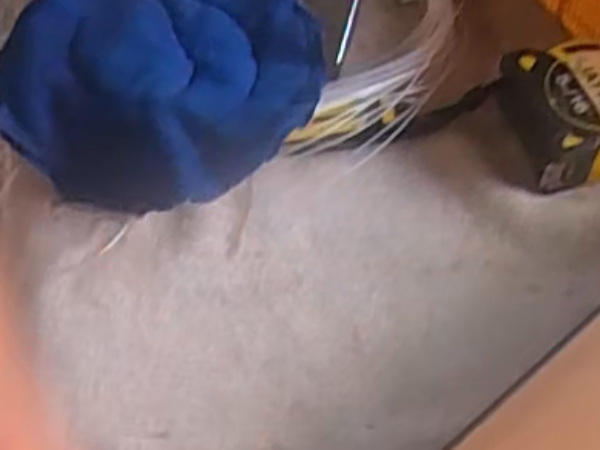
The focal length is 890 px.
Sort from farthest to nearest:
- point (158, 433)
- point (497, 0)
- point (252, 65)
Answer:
point (497, 0) > point (252, 65) > point (158, 433)

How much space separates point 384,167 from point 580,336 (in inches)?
5.05

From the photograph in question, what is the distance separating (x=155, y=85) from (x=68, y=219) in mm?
72

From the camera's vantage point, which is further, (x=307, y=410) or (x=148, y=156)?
(x=148, y=156)

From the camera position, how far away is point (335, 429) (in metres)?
0.35

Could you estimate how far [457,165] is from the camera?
0.42m

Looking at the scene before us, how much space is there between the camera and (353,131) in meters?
0.43

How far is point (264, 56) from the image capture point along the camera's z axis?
1.416ft

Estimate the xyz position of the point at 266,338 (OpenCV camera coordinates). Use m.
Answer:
(-0.014, 0.047, 0.372)

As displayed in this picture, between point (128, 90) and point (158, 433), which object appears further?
point (128, 90)

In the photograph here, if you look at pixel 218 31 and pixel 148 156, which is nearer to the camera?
pixel 148 156

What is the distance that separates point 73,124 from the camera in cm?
40.3

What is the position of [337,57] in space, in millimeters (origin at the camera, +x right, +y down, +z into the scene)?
(18, -83, 437)

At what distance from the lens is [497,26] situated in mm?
514

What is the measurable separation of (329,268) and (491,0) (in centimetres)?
21.5

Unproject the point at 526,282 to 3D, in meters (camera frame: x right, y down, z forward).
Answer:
(0.101, 0.026, 0.393)

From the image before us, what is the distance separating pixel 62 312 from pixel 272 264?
92 mm

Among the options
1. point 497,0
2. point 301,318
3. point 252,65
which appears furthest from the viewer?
point 497,0

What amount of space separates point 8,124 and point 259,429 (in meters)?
0.18

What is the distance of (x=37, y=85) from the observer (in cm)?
41.5

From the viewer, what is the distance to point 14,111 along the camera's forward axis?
0.41m

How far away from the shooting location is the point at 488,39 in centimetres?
51.8

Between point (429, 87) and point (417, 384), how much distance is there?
0.15 metres
